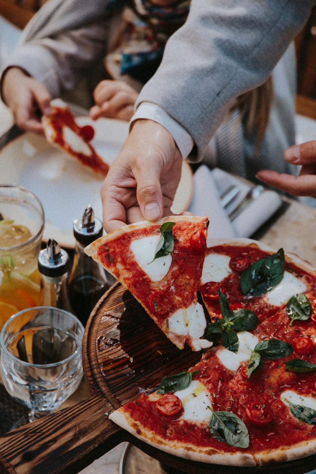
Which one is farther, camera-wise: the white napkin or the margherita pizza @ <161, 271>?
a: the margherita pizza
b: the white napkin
b
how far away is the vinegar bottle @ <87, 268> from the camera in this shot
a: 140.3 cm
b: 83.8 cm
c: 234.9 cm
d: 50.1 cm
b
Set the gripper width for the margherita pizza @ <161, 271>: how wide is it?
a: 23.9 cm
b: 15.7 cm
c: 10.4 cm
c
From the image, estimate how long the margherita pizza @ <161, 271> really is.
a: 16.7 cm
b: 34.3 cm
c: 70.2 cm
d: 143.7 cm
a
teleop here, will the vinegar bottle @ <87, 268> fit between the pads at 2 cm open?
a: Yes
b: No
b
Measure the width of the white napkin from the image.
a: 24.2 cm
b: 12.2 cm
b
